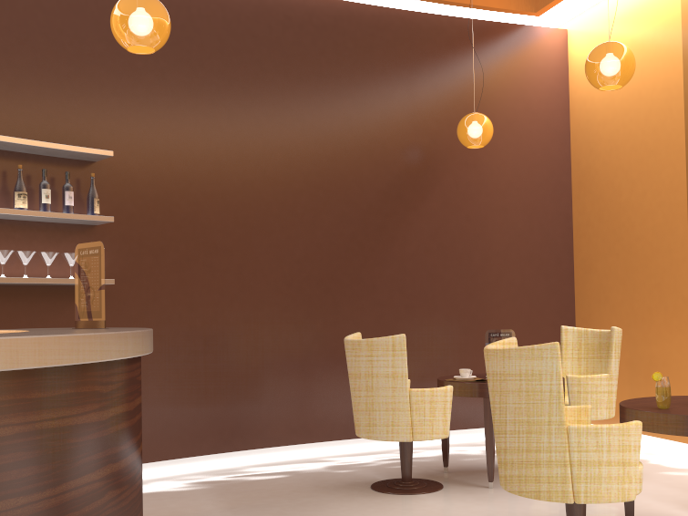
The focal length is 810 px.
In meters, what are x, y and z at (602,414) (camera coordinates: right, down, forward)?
(1.86, 1.12, 5.76)

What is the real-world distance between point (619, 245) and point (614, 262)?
153 millimetres

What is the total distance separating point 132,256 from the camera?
5.81 meters

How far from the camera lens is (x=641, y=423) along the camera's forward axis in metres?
3.33

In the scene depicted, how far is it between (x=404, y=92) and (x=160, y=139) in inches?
88.5

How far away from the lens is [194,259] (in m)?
6.11

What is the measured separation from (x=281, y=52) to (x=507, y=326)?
123 inches

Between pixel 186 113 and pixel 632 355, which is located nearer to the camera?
pixel 186 113

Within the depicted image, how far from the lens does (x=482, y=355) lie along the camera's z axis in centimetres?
722

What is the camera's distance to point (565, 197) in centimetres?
761

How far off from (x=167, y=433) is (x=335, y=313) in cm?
169

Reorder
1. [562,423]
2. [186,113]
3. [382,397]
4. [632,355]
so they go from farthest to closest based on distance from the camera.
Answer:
[632,355]
[186,113]
[382,397]
[562,423]

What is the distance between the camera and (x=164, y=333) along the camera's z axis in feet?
19.4

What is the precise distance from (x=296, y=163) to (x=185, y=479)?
2.63m

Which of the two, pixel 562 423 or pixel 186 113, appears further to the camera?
pixel 186 113

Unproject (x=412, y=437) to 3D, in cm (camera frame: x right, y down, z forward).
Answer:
(42, 111, 498)

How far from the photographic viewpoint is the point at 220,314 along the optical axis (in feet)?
20.3

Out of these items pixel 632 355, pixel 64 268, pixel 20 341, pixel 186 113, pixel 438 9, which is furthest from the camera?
pixel 438 9

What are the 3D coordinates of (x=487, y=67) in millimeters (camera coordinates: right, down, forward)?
(1305, -1730, 7437)

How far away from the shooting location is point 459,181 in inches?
286

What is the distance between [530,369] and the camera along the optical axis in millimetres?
3341

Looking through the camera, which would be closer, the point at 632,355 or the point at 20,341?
the point at 20,341

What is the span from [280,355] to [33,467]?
3.96 meters
